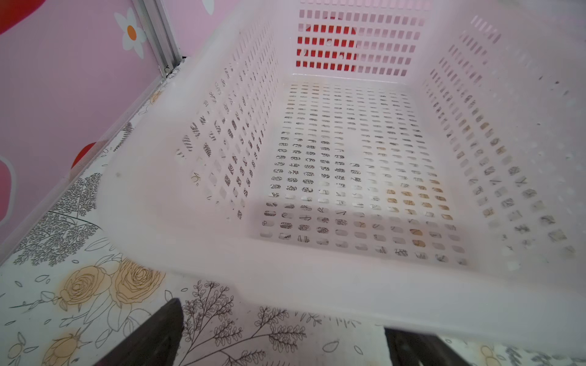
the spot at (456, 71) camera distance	22.7 cm
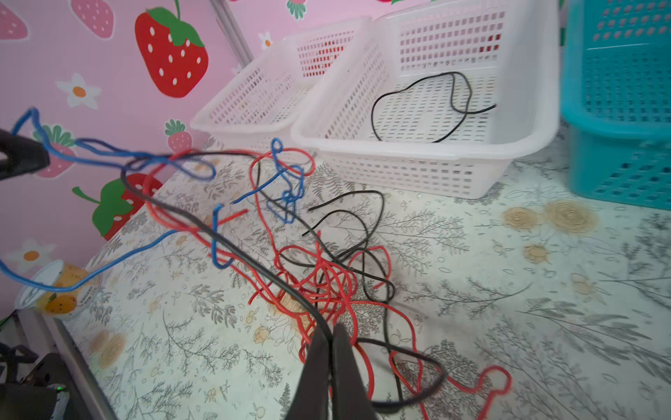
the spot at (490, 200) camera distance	27.4 cm
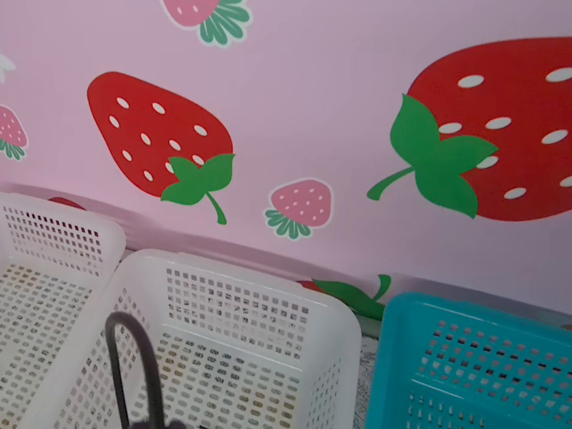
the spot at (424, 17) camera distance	34.5 cm
